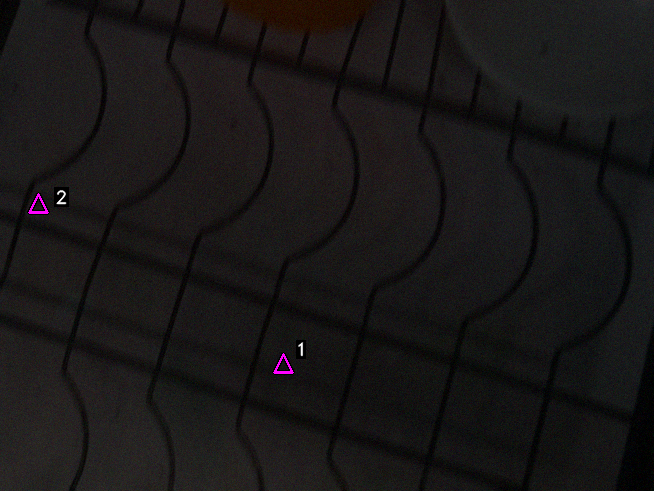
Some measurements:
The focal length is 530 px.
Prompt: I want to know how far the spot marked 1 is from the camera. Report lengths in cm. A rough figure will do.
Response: 22 cm or so.

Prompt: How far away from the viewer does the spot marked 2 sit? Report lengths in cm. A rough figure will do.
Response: Estimated at 21 cm.

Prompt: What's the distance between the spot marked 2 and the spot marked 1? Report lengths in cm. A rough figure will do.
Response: Estimated: 12 cm.

